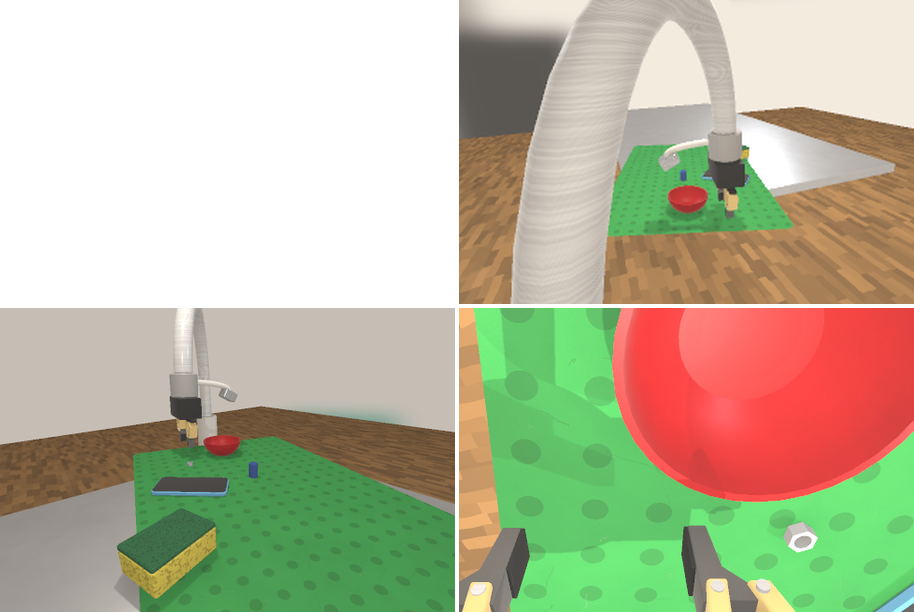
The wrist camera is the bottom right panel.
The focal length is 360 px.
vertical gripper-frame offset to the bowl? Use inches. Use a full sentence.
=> On the wrist cam picture, the bowl is away from where the fingers aim, vertically, by 3.2 inches up.
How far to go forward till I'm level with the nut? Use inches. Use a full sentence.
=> Counting only the direction the gripper points, the nut is ahead of the jaw tips by 1.0 inches.
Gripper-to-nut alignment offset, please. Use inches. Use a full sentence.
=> The planar move that aligns the end effector with the nut is 3.8 inches to the right and 1.1 inches down.
